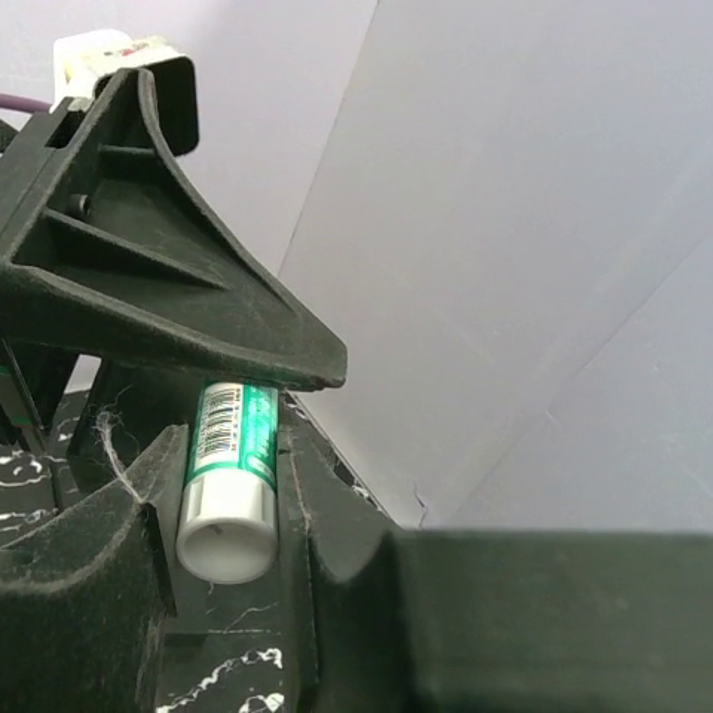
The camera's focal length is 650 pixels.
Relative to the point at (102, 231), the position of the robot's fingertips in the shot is lower.
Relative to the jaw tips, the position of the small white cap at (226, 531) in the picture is lower.
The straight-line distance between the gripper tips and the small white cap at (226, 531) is 3.2 cm.
